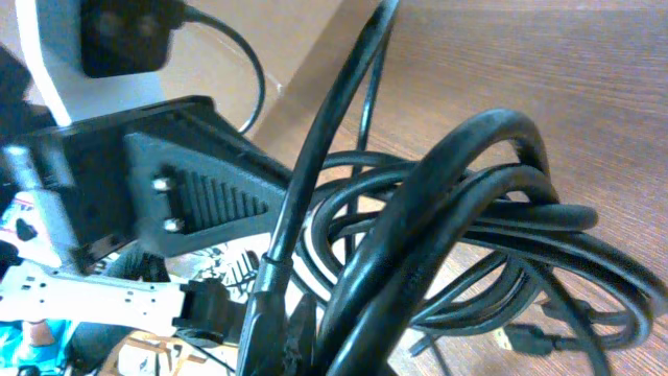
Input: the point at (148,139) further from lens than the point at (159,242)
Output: No.
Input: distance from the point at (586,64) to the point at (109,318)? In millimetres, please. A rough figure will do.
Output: 643 millimetres.
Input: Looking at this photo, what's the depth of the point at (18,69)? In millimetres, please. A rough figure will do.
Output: 177 millimetres.
